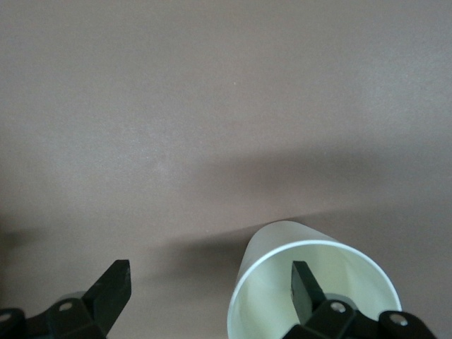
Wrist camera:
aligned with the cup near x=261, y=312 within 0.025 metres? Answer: nope
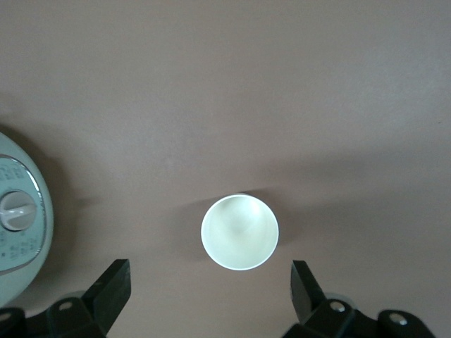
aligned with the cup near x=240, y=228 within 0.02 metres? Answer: nope
